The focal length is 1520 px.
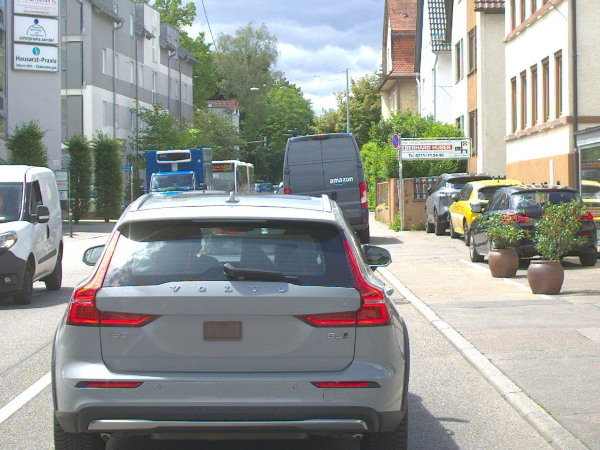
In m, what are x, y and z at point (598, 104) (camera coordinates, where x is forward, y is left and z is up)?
(34.41, -6.75, 2.72)

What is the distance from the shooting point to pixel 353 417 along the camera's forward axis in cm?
709

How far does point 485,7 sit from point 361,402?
154 ft

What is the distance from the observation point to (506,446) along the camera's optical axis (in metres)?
9.12

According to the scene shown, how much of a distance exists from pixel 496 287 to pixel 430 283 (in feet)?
5.60

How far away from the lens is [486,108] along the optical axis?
53.2 metres

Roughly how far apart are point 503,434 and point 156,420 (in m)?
3.13

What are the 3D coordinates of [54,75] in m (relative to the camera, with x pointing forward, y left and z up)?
(59.71, 9.65, 5.84)

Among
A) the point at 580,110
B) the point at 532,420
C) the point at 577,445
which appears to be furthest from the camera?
the point at 580,110

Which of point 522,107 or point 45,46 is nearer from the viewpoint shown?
point 522,107

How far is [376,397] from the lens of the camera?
721 centimetres

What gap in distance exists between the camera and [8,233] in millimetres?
19669

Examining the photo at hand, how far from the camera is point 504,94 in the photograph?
50.3 metres

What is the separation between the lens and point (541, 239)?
25.4 m

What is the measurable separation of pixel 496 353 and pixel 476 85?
42.5 metres

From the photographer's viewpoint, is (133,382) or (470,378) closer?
(133,382)

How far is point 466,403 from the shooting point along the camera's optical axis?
10.9 meters

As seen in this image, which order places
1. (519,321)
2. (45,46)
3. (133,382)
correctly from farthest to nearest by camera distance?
(45,46) → (519,321) → (133,382)

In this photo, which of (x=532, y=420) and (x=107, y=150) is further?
(x=107, y=150)

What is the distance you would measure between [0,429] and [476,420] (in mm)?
3120

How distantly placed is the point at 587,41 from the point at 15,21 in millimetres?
30005

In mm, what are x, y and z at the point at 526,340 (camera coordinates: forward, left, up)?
(15015, -2239, -1133)

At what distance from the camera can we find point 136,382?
7163mm
